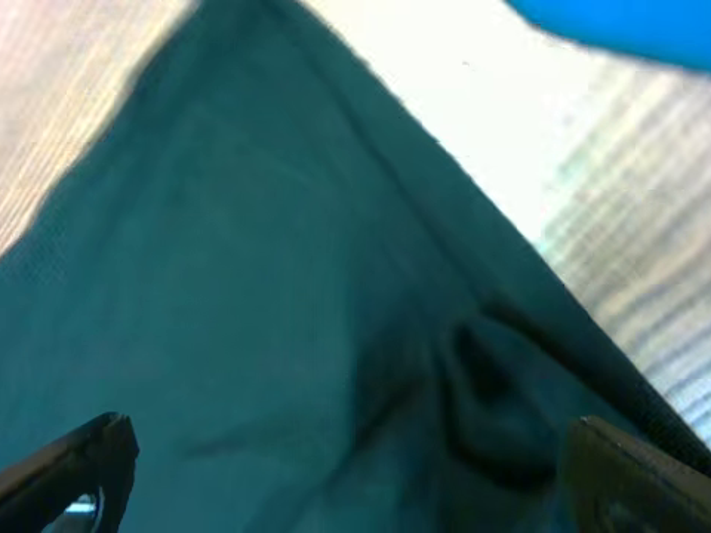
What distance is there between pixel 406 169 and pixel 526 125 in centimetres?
4.4

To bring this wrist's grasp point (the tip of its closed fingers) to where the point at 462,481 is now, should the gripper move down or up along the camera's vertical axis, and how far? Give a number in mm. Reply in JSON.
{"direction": "down", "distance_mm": 47}

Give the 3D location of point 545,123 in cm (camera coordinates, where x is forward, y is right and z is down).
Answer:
(16.5, 6.5, -4.9)

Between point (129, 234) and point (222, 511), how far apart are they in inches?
5.34

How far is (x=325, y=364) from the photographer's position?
0.196 metres

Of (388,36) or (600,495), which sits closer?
(600,495)

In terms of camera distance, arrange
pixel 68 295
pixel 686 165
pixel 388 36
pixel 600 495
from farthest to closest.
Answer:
pixel 68 295, pixel 388 36, pixel 686 165, pixel 600 495

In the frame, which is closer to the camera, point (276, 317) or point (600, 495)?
point (600, 495)

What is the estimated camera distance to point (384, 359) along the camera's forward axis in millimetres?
188

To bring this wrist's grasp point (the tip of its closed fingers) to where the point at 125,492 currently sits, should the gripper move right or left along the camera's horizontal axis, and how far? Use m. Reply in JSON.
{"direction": "left", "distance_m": 0.043}

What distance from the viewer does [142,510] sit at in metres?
0.232

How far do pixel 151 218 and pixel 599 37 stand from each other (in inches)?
7.58

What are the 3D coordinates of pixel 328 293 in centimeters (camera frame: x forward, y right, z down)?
(19.4, -1.1, 1.1)

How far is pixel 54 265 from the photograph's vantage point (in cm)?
24.3

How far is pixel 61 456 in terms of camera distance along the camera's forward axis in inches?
2.84

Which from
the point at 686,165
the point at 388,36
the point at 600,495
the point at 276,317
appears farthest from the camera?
the point at 276,317

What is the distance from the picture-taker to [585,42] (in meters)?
0.158

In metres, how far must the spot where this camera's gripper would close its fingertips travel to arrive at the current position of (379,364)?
0.095

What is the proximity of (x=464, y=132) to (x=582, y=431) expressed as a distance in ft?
0.381

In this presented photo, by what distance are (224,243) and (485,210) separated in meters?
0.110

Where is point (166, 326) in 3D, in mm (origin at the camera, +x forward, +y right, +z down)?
(221, -88, 28)

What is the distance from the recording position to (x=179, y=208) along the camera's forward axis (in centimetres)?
21.6

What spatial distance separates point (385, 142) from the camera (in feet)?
0.601

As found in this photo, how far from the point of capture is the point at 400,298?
0.185 meters

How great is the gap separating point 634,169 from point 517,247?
44 mm

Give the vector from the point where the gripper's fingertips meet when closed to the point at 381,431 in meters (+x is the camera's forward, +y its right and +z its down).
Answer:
(0.095, 0.012, 0.031)
